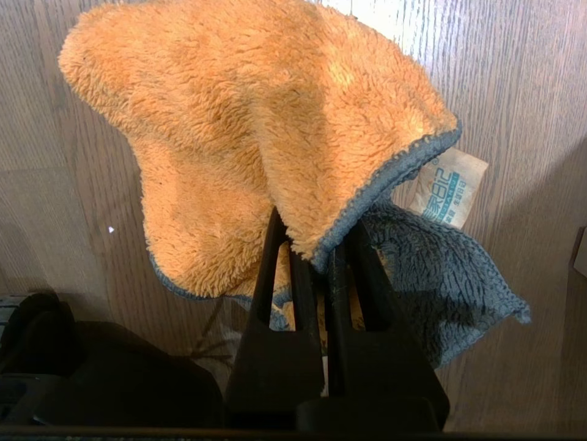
1. Compute the depth of the spot at pixel (x=571, y=318) in camera coordinates.
56.4 centimetres
2. From where this photo was taken, how far away is the spot at pixel (x=145, y=290)?
50.3 centimetres
3. How far is the spot at pixel (x=74, y=329) from me, looking through this camera?
51.4 centimetres
